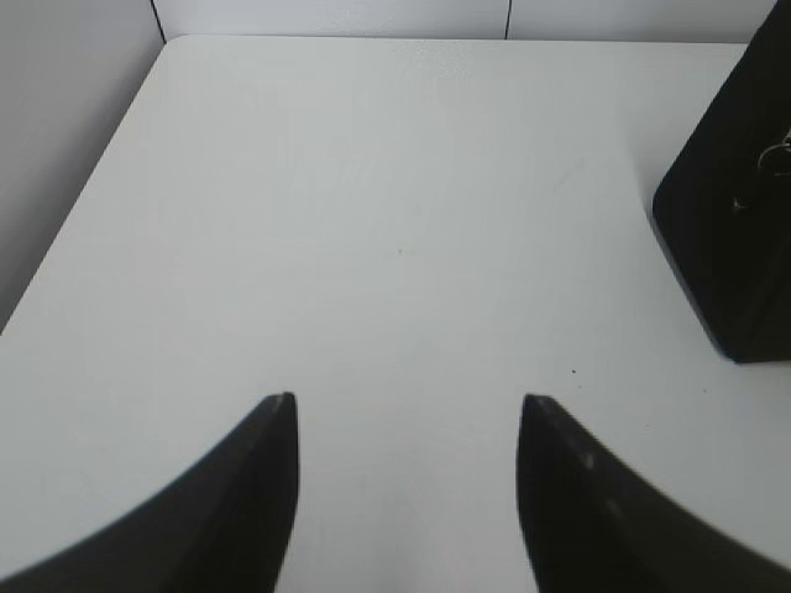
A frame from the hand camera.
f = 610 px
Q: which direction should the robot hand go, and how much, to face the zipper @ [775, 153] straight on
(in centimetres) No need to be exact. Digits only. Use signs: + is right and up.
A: (+22, +1)
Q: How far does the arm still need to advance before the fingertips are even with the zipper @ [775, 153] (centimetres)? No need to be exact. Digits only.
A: 26
